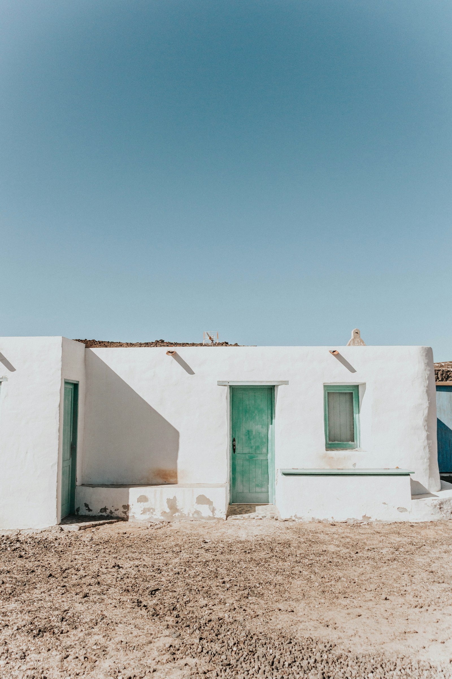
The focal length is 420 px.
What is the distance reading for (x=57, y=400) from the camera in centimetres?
689

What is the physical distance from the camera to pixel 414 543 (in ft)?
20.3

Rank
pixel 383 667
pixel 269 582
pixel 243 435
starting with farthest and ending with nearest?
pixel 243 435 > pixel 269 582 > pixel 383 667

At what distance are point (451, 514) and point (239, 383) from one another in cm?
431

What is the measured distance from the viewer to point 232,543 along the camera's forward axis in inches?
243

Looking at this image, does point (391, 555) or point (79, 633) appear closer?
point (79, 633)

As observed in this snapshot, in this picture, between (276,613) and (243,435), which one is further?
(243,435)

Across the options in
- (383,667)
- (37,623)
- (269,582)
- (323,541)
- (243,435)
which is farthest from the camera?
(243,435)

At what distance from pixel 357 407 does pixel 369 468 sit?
1.12 metres

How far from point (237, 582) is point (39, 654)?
7.10ft

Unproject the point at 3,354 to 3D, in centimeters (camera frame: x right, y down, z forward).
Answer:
(-372, 26, 709)

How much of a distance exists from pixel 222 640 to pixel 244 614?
505mm

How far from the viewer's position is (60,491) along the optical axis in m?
6.88

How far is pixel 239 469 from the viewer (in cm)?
800

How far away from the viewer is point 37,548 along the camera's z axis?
19.7 feet

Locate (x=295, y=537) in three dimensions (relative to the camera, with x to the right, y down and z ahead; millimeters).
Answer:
(1041, 2991, 6398)

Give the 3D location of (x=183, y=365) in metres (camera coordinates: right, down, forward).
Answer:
(-0.80, 0.49, 7.95)

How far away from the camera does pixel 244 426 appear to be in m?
8.09

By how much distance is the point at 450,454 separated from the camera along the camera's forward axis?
400 inches

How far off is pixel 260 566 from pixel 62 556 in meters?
2.67

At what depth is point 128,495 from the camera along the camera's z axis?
724 cm

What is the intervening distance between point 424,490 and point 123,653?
6003 mm

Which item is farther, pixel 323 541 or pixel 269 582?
pixel 323 541
